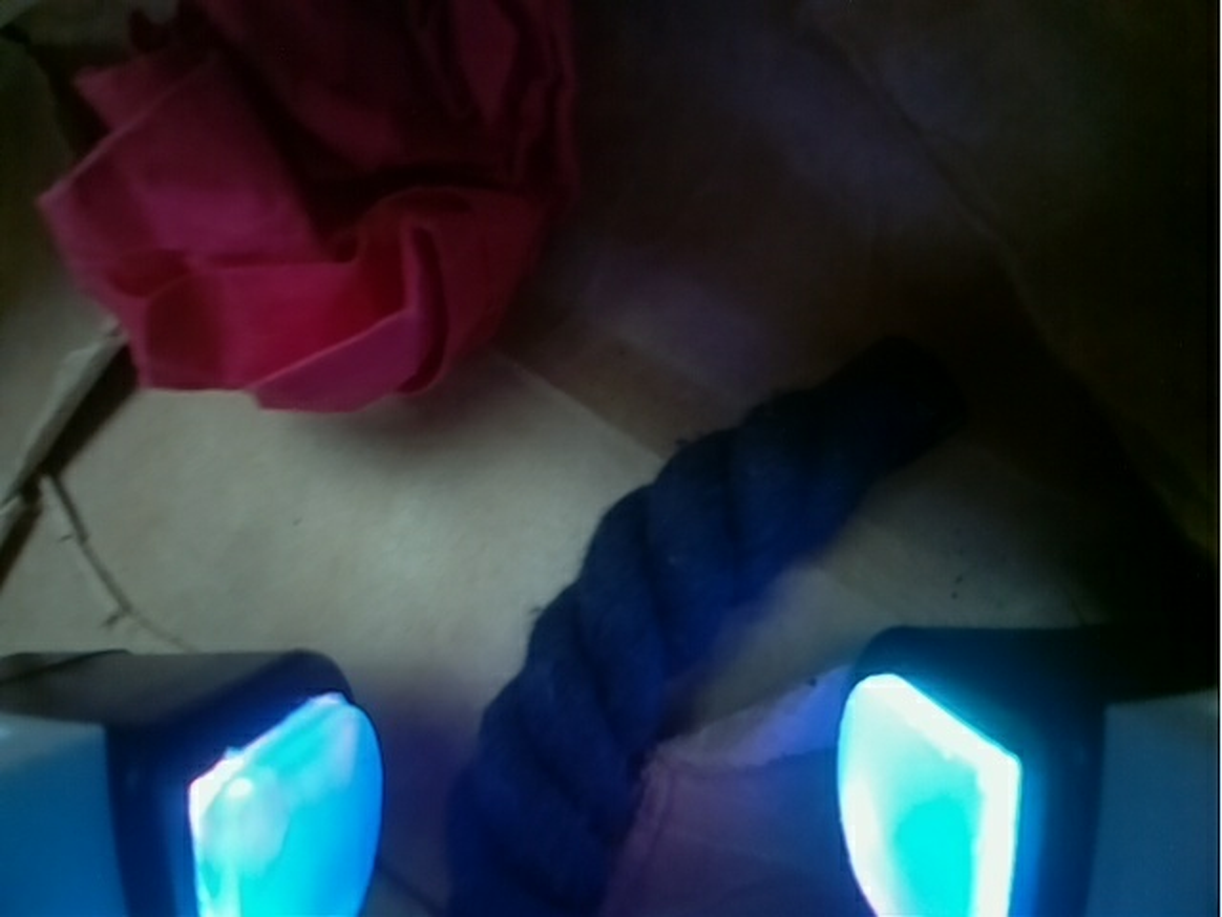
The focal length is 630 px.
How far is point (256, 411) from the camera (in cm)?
9.2
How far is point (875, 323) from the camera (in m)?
0.081
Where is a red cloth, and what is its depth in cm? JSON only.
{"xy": [327, 213], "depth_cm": 5.7}
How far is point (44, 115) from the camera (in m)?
0.104
